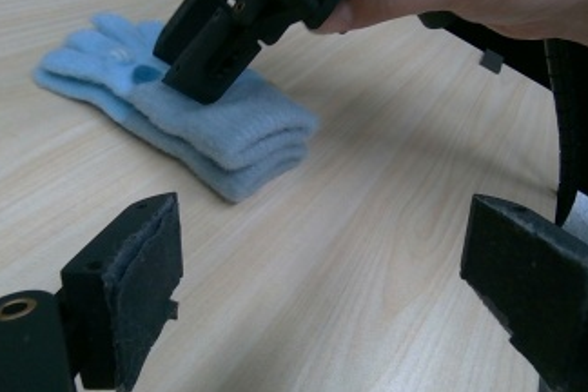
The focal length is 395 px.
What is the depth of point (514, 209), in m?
0.085
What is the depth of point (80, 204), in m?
0.156
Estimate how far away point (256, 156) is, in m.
0.176
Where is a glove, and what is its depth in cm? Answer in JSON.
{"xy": [251, 139], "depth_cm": 17.0}
